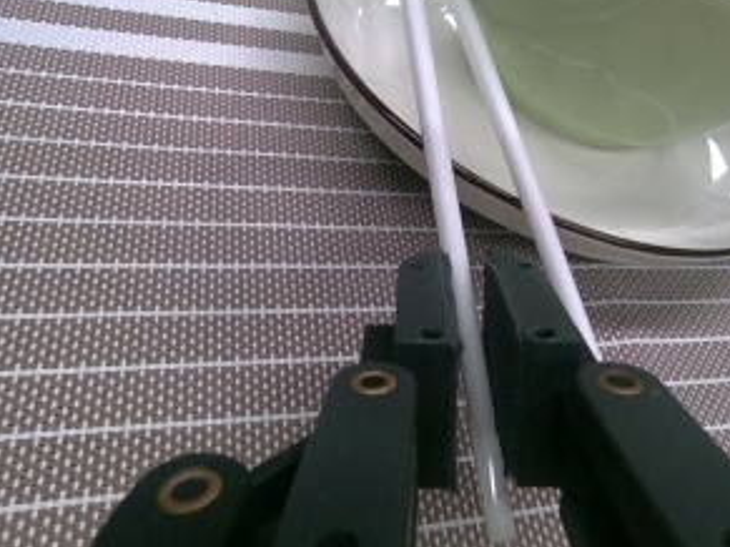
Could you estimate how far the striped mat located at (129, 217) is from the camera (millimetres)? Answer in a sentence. The striped mat located at (129, 217) lies at roughly 139 millimetres from the camera.
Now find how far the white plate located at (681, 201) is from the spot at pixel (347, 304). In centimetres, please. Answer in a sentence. The Euclidean distance from the spot at pixel (347, 304) to the white plate located at (681, 201) measures 11.9 centimetres.
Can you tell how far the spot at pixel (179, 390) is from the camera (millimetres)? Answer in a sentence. The spot at pixel (179, 390) lies at roughly 119 millimetres from the camera.
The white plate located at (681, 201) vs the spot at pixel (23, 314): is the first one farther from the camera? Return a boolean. True
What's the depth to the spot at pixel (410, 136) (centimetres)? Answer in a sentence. The camera sees the spot at pixel (410, 136) at a depth of 12.3 centimetres.
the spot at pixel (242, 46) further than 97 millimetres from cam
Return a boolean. True
